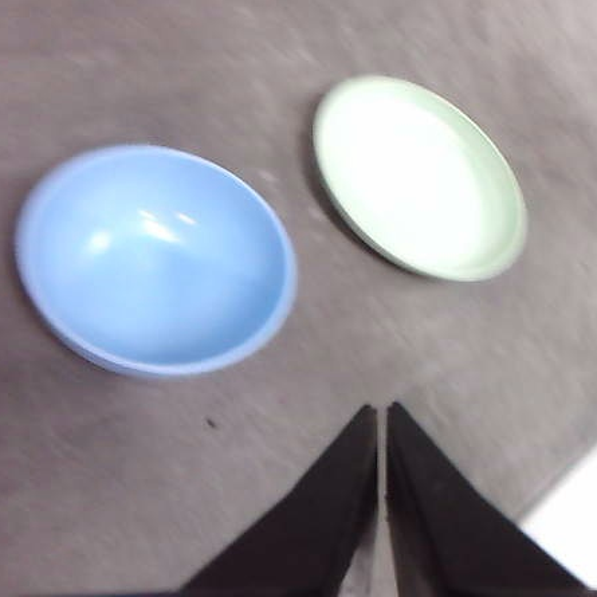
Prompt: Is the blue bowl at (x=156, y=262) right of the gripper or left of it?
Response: left

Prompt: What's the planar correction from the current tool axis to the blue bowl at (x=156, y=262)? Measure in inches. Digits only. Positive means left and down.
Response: (5.4, 1.9)

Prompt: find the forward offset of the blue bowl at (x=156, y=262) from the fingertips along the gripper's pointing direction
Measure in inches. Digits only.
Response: 9.5

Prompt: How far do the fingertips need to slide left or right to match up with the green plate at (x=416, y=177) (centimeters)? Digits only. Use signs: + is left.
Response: -2.8

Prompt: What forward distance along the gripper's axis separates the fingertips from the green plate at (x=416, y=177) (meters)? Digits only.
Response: 0.416

